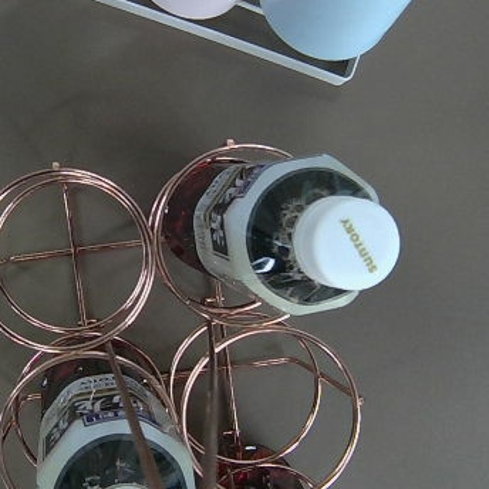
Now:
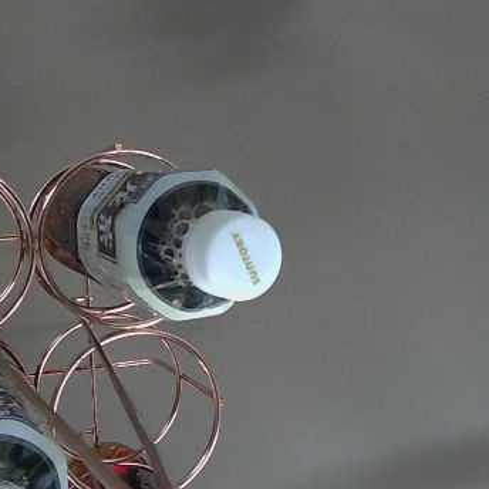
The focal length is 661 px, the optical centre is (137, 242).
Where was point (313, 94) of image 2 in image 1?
hidden
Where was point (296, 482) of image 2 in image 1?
out of view
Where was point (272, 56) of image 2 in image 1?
hidden
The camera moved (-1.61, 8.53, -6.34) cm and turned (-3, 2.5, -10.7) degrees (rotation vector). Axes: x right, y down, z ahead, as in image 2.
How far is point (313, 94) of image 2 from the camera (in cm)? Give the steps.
Same point in image 1: hidden, so can't triangulate
Estimated depth ≈ 50.3 cm
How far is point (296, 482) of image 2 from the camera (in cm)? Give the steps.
Same point in image 1: out of view, so can't triangulate
Estimated depth ≈ 52.8 cm
